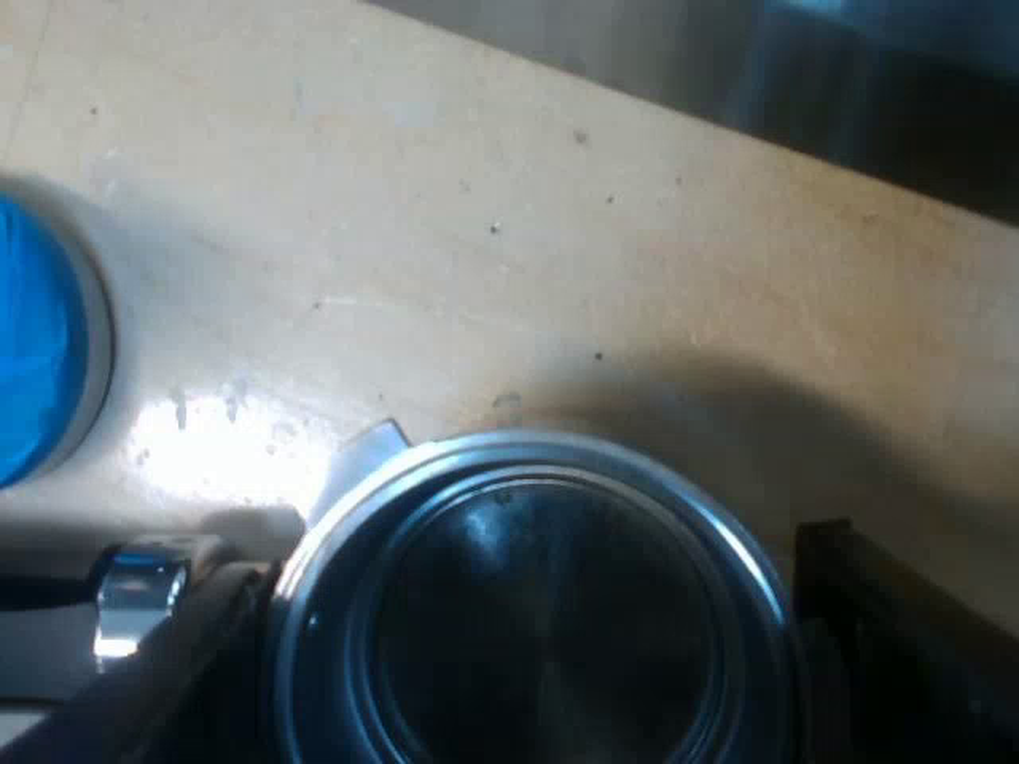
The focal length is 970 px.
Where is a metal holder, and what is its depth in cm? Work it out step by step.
Position in the image: (527, 454)
Edge pixels: (274, 596), (787, 596)
Span in pixels = 787 - 274 = 513 px
Real span: about 5.5 cm
Depth = focal length * real span / span in pixels = 970 * 5.5 / 513 = 10.4 cm
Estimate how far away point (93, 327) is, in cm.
14.9
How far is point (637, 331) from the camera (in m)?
0.14
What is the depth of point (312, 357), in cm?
14.9
